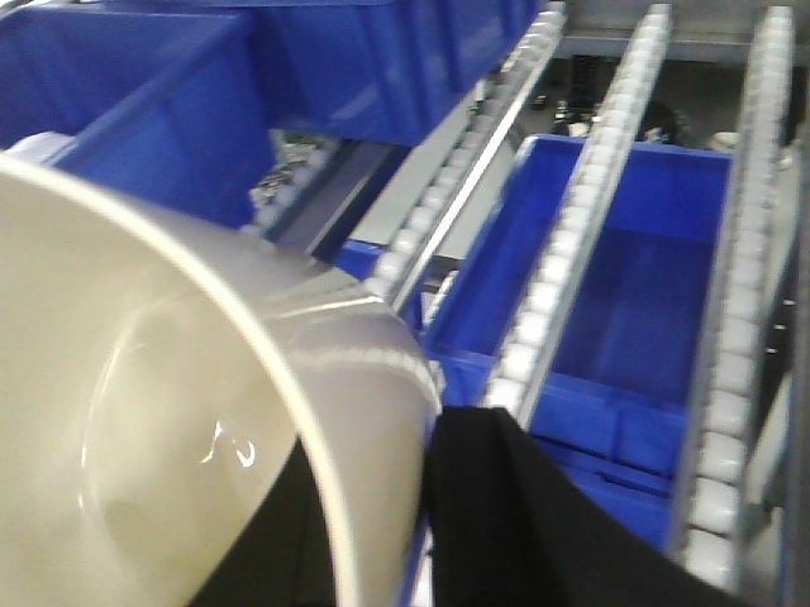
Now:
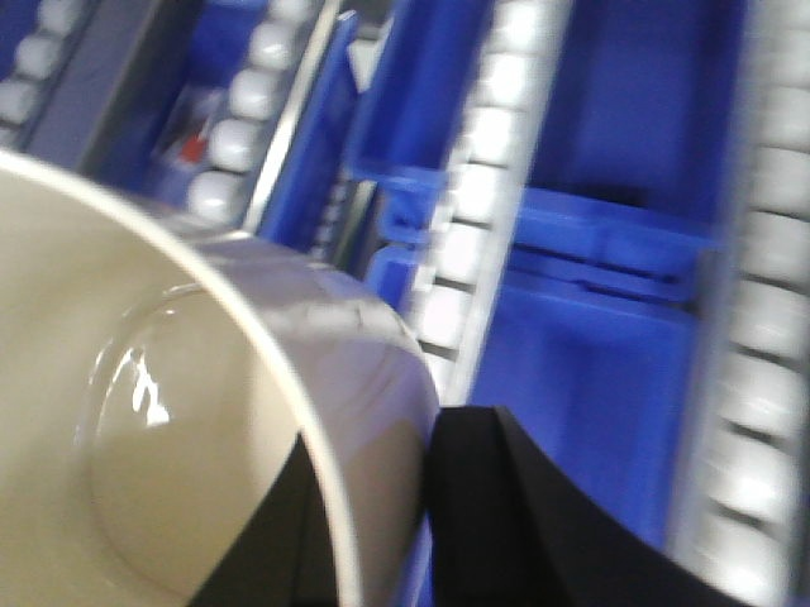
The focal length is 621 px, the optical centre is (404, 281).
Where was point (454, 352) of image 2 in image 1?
hidden
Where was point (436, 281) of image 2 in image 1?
hidden
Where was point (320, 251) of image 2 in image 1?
hidden
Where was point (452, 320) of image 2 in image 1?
hidden
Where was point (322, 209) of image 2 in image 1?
hidden
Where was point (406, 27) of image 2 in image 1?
[466, 279]
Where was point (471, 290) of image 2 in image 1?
hidden
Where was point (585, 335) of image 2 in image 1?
hidden
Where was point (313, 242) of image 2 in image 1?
hidden
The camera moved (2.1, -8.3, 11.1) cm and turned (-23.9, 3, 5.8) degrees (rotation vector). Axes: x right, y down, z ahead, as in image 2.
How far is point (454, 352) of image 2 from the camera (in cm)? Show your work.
Same point in image 1: hidden, so can't triangulate
Estimated depth ≈ 32.5 cm
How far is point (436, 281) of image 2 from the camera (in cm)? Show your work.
Same point in image 1: hidden, so can't triangulate
Estimated depth ≈ 34.1 cm
